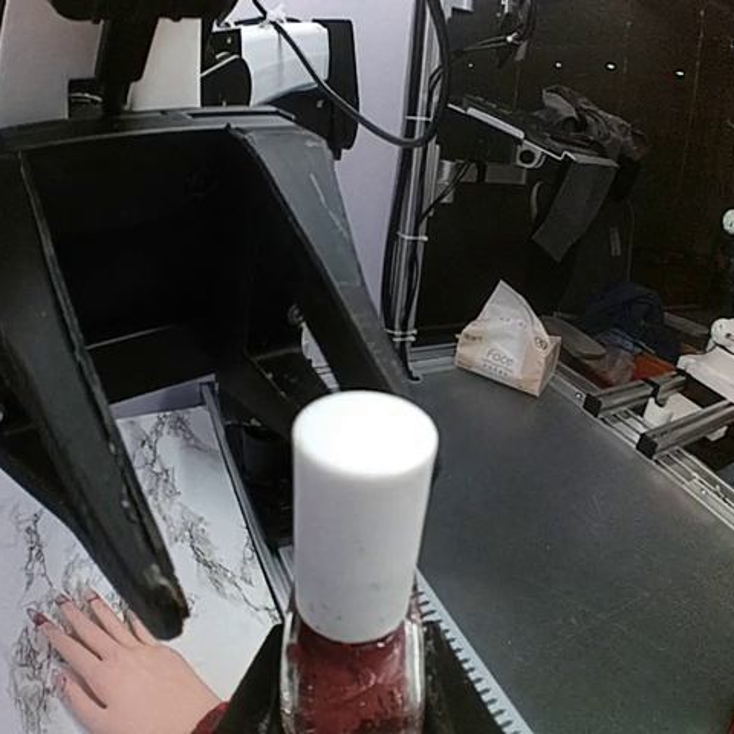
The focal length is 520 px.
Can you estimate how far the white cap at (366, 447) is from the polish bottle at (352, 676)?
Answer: 3.3 cm
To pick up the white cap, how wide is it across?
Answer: 1.4 cm
